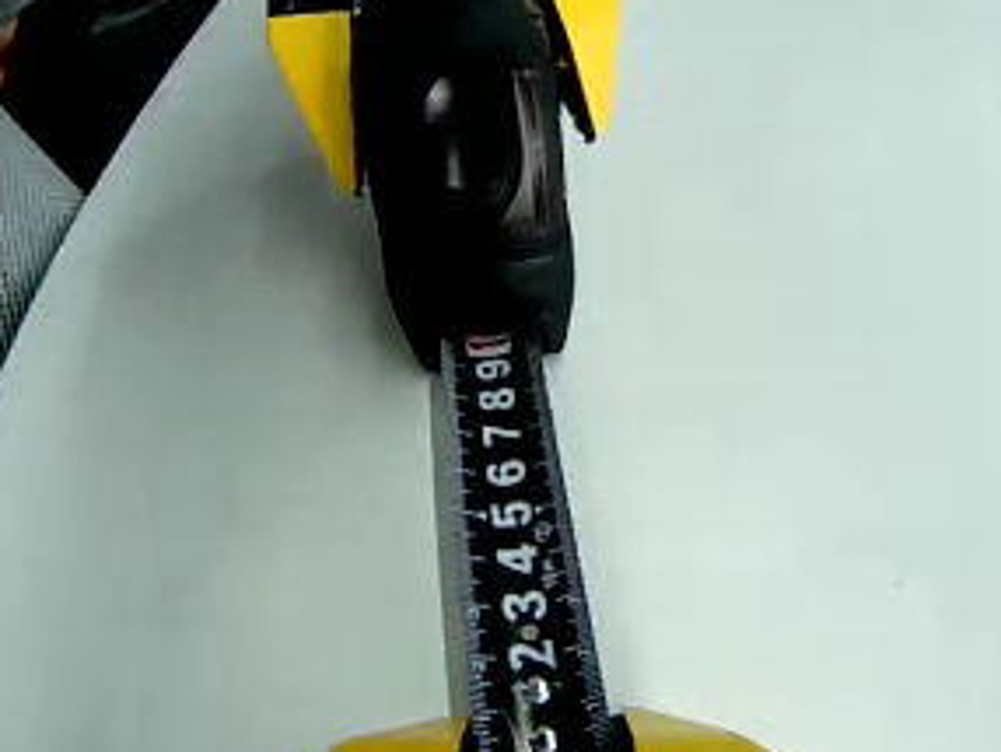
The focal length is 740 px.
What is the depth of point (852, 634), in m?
0.132
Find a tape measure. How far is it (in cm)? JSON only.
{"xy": [523, 613], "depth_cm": 12.4}
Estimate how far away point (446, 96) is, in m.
0.148
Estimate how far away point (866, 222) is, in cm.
21.7
